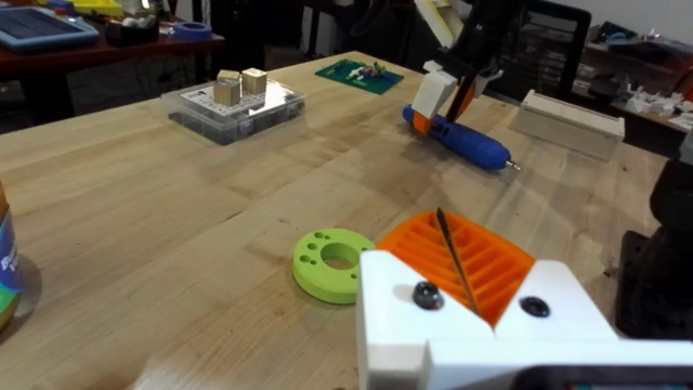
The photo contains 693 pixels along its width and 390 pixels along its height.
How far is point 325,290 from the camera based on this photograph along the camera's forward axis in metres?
0.35

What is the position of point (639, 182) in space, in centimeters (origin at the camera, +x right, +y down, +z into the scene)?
(51.3, -2.9, 68.2)

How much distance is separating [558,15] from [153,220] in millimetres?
1576

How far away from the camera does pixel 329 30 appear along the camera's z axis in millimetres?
2601

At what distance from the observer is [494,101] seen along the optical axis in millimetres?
920

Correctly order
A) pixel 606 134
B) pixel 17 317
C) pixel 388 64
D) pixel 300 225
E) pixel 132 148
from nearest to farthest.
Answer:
pixel 17 317 → pixel 300 225 → pixel 132 148 → pixel 606 134 → pixel 388 64

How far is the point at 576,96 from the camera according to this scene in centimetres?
144.4

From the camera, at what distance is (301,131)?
0.64 m

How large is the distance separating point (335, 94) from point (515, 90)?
1.06 m

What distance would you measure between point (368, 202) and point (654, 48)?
1567 millimetres

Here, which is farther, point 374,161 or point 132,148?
point 374,161

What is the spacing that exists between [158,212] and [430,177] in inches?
14.39

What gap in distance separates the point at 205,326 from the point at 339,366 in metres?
0.11

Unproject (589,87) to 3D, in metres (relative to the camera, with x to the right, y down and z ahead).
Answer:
(0.878, -0.398, 1.405)

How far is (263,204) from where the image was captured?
1.525ft

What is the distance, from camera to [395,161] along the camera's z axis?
602 mm

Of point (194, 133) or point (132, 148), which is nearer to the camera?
point (132, 148)

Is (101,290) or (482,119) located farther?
(482,119)

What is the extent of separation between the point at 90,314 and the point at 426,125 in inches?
18.40

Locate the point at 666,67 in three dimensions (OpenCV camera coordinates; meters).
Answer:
(1.181, -0.480, 1.441)

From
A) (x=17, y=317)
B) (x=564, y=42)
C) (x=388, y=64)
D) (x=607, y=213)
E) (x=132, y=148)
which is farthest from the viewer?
(x=564, y=42)

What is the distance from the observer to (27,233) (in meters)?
0.37

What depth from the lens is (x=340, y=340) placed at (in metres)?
0.33
